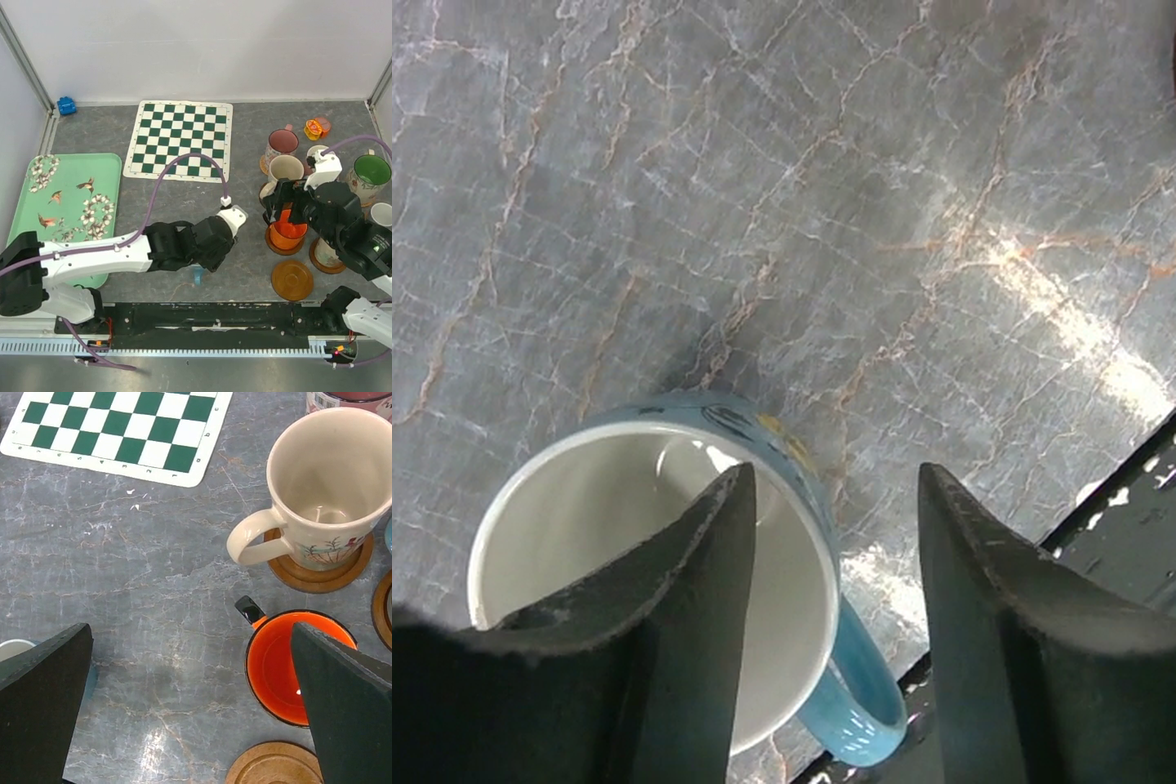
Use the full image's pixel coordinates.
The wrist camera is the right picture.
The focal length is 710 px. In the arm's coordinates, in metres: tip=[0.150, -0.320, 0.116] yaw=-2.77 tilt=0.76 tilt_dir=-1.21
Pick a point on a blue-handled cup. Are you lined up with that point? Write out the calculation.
Blue-handled cup: at (564, 520)
Spot straight below the gripper: (836, 411)
Error right in the picture ≈ -0.069 m
Error up in the picture ≈ -0.016 m
Picture right, in the arm's axes = (cos(yaw), sin(yaw)) = (cos(-2.77), sin(-2.77)) = (-0.932, -0.363)
Picture up, in the arm's axes = (-sin(yaw), cos(yaw)) = (0.363, -0.932)
Move = error right × picture right + error up × picture up = -0.069 × (-0.932, -0.363) + (-0.016) × (0.363, -0.932) = (0.059, 0.040) m
Target = tip + move = (0.150, -0.320) + (0.059, 0.040) = (0.209, -0.280) m
Distance to move = √(0.059² + 0.040²) = 0.071 m
Lined up (within 0.02 m)? 0.071 ≥ 0.02, so no
